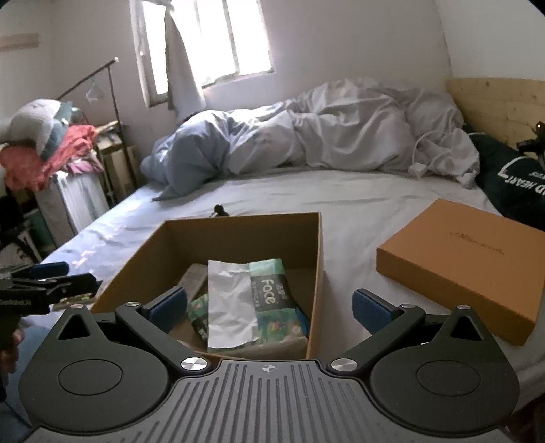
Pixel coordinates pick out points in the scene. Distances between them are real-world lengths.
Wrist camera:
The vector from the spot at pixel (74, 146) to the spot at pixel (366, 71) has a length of 166.5 cm.
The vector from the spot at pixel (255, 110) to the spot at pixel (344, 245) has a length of 109.0 cm.
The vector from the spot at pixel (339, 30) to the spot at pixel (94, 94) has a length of 158.2 cm.
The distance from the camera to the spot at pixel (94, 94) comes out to 123.1 cm.
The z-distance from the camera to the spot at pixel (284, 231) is 39.7 cm.
